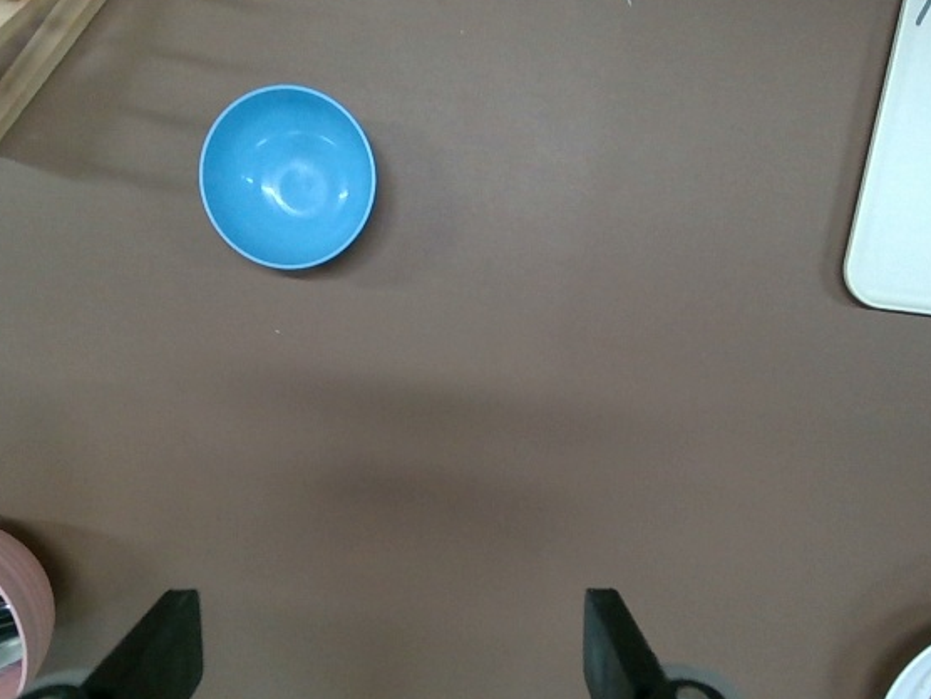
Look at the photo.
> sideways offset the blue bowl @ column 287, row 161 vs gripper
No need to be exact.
Should be 11 centimetres to the left.
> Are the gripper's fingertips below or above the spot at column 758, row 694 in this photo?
The gripper's fingertips appear above the spot at column 758, row 694 in the photo.
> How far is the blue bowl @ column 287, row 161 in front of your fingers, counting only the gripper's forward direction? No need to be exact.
Looks like 38 centimetres.
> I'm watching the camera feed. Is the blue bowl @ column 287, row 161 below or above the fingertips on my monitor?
In the frame, the blue bowl @ column 287, row 161 is above the fingertips.
